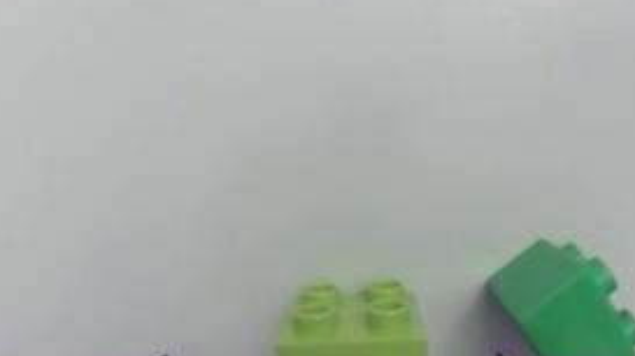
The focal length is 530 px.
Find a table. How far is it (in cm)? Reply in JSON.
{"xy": [75, 91], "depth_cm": 13.0}
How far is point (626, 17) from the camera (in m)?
0.12
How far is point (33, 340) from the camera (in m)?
0.15
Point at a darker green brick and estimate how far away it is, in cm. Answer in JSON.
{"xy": [568, 312], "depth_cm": 10.1}
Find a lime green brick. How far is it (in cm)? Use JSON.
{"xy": [354, 345], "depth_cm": 10.4}
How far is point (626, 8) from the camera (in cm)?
11.6
